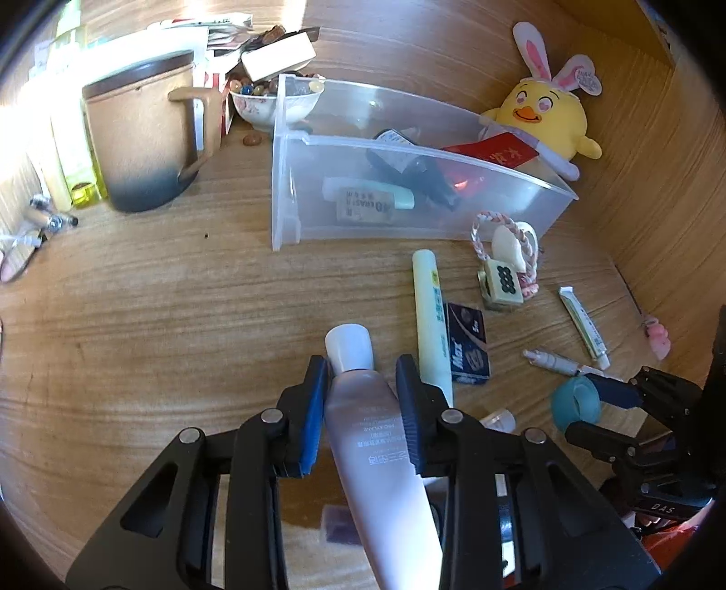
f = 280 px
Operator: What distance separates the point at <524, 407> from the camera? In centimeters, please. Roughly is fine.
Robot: 14 cm
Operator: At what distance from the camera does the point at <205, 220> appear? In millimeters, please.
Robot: 170 mm
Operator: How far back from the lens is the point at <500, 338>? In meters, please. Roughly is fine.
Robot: 0.17 m
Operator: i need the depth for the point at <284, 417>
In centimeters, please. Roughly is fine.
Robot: 7 cm
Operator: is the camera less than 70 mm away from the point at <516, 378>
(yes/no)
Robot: No
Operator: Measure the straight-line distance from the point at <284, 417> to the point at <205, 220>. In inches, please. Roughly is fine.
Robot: 6 in
